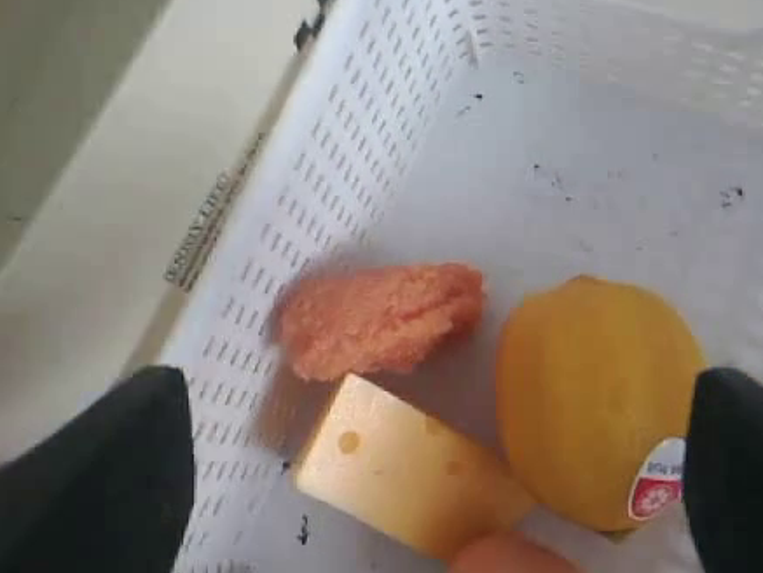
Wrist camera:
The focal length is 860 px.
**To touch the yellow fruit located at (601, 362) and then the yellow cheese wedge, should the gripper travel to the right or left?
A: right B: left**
B

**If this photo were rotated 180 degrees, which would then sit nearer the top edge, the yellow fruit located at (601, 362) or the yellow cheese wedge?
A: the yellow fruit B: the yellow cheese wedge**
B

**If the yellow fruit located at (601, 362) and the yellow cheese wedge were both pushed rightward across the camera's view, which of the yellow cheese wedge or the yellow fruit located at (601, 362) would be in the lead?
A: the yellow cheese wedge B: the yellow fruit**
B

